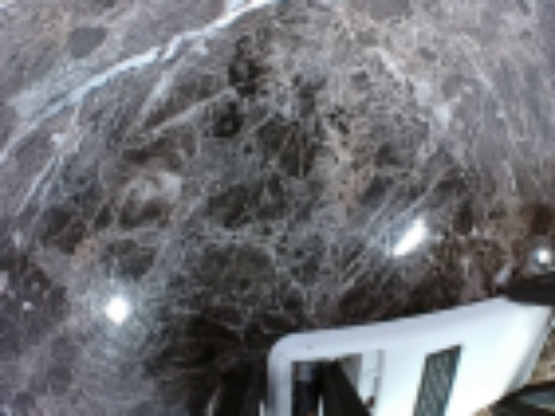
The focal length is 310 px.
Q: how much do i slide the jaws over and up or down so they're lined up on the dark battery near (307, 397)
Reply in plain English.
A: Move 0.5 centimetres right and 0.1 centimetres down.
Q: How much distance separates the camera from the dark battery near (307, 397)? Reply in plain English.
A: Its depth is about 8.6 centimetres.
